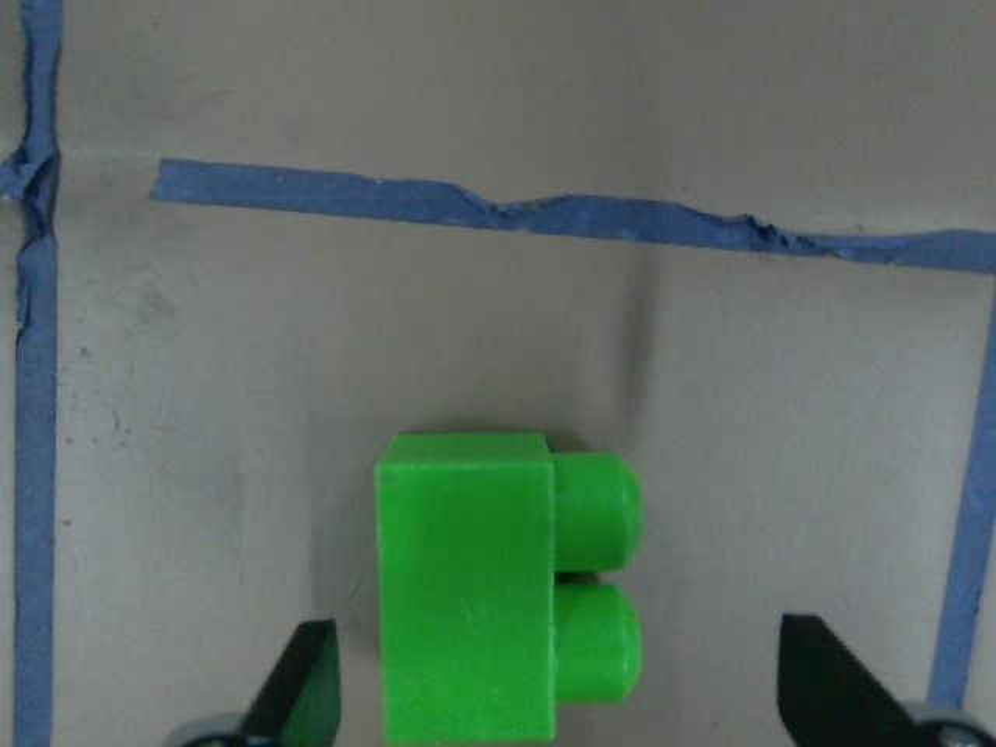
the green block at <489, 641> distance from viewpoint:
15 centimeters
the green block at <489, 641> left-right relation to gripper:
left
